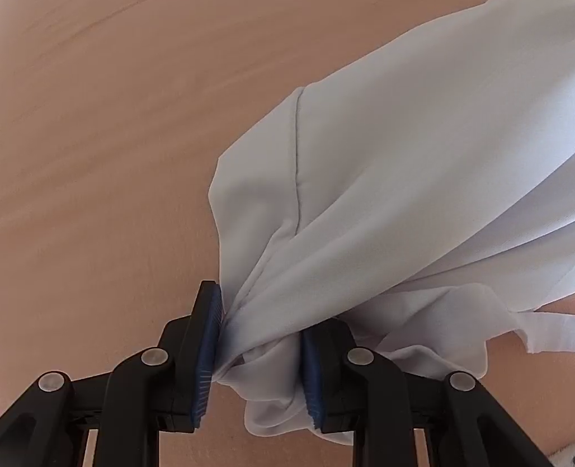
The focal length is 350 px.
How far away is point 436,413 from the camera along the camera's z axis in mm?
66

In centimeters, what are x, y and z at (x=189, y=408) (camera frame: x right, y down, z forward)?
(-2.0, 3.9, 6.7)

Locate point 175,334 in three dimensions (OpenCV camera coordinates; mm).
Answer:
(-29, 27, 86)

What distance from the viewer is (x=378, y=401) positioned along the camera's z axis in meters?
0.064

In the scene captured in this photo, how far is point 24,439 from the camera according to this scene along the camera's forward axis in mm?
47

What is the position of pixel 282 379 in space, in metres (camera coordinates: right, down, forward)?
(-0.001, 0.043, 0.096)

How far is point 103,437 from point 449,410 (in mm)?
69

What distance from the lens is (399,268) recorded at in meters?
0.095

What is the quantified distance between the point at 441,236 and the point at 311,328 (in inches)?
1.80

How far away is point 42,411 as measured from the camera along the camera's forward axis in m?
0.051

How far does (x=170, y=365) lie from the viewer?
74 mm

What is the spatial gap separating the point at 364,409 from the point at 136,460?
0.045 m

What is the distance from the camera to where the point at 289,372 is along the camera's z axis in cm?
9.6

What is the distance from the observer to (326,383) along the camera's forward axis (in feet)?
0.245

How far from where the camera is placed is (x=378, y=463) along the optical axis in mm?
49
